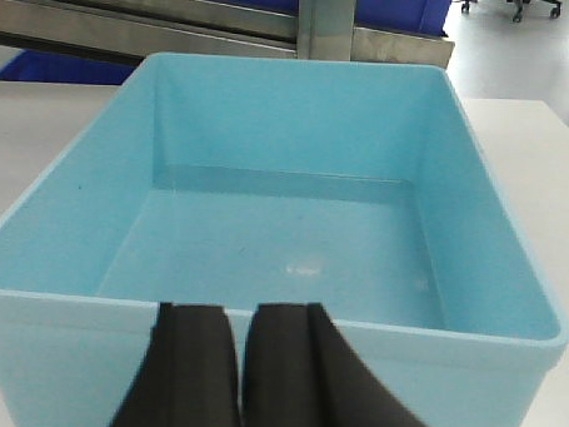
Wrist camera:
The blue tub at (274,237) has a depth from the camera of 45.8 cm.
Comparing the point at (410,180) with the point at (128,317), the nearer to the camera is the point at (128,317).
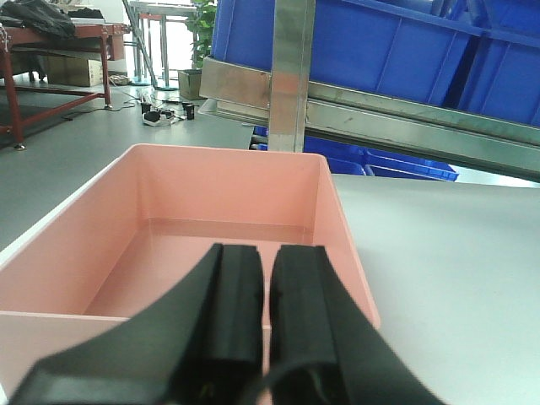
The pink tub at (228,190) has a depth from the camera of 52.2 cm.
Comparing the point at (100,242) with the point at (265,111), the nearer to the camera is the point at (100,242).
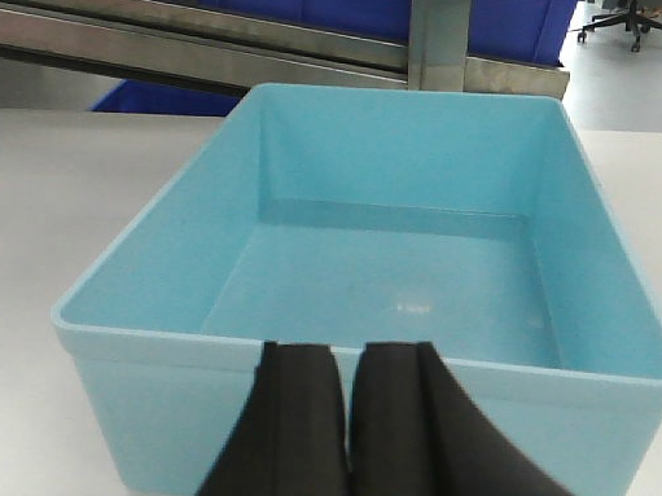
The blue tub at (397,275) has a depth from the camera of 45.6 cm.
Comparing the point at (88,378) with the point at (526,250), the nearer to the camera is the point at (88,378).
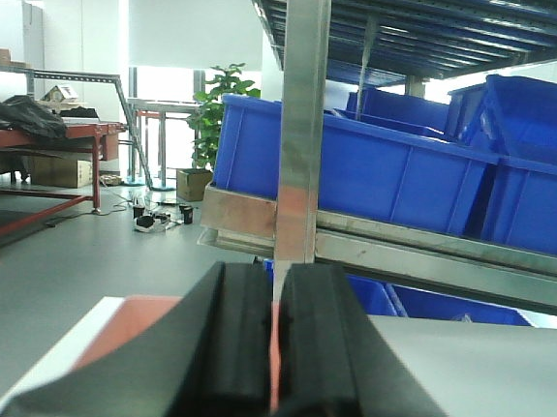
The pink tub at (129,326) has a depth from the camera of 51.2 cm.
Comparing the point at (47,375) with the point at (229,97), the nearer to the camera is the point at (47,375).
